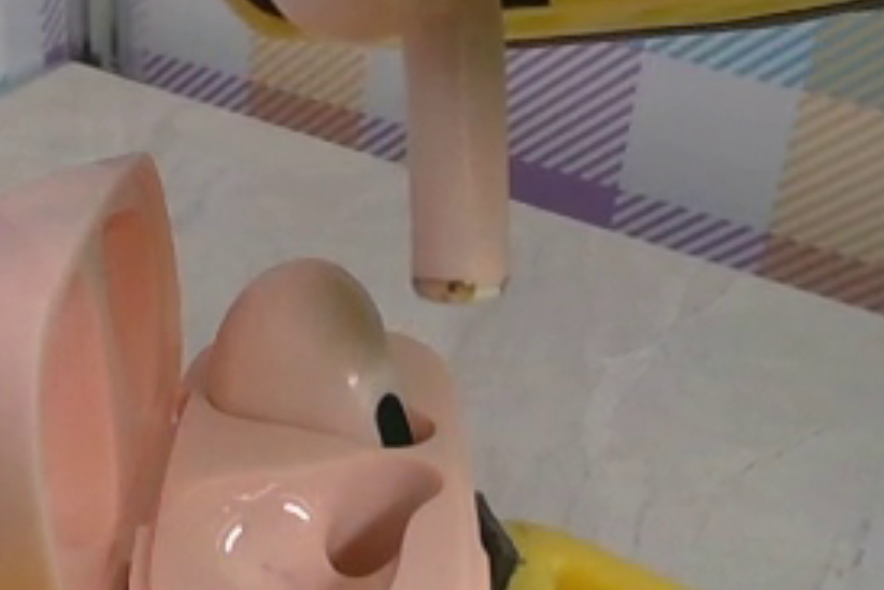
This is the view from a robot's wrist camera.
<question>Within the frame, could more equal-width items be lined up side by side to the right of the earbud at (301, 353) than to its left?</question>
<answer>yes</answer>
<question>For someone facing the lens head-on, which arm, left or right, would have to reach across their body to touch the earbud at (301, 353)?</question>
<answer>left</answer>
